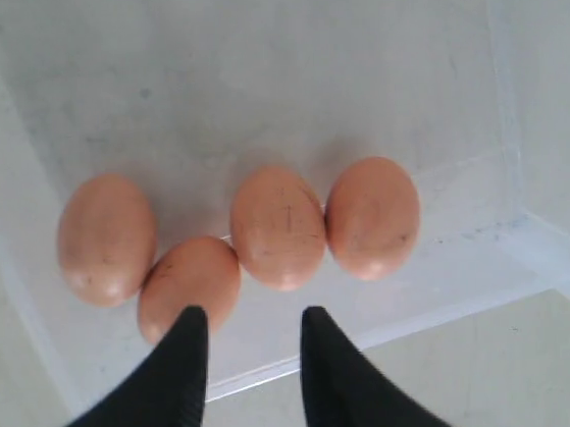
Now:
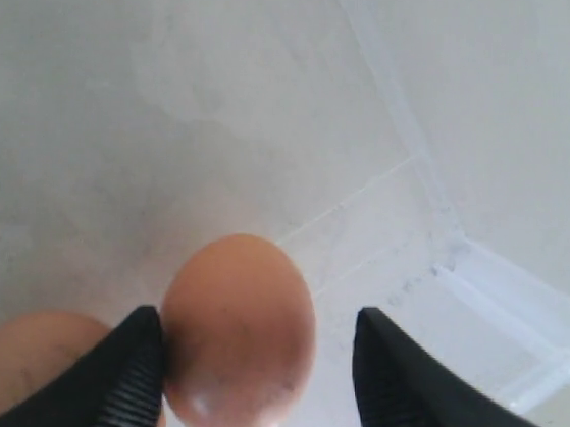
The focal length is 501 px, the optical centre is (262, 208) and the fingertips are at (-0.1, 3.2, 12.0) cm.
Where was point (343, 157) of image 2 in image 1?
[459, 136]
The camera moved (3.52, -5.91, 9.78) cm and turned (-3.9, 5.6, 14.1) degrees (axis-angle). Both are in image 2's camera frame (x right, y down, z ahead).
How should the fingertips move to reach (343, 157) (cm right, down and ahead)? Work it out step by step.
In image 1: (459, 136)
Lens distortion: small
Corrected for the turn = (459, 136) rotated by (3.9, -5.6, -14.1) degrees = (380, 64)
Disparity in y = 64 − 157 = -93 px
Pixels from centre = 64 − 208 = -144 px
Depth = (focal length × move down − pixels from centre × move ahead) / disparity = (501 × (-5.91) − (-144) × 9.78) / (-93) = (-2960.91 − (-1408.32)) / (-93) = -1552.59 / (-93) = 16.7 cm
Right of the camera = (x − centre x) × depth / focal length = (343 − 262) × 16.7 / 501 = 2.7 cm
Down from the camera = (y − centre y) × depth / focal length = (157 − 208) × 16.7 / 501 = -1.7 cm
From the fingertips = (right, down, depth) − fingertips = (2.7, -1.7, 16.7) − (-0.1, 3.2, 12.0) = (2.8, -4.9, 4.7) cm
Between the fingers? no
